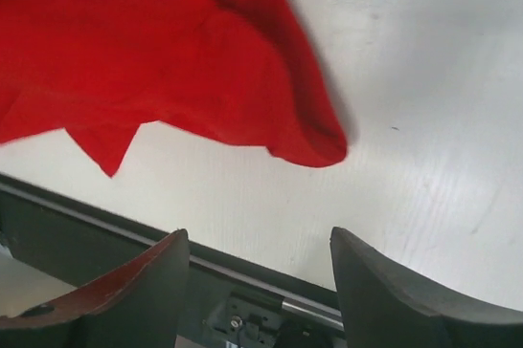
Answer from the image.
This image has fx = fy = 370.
- the red cloth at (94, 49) along-axis offset from fingertips: 0.244 metres
- lateral correction for the red cloth: Left
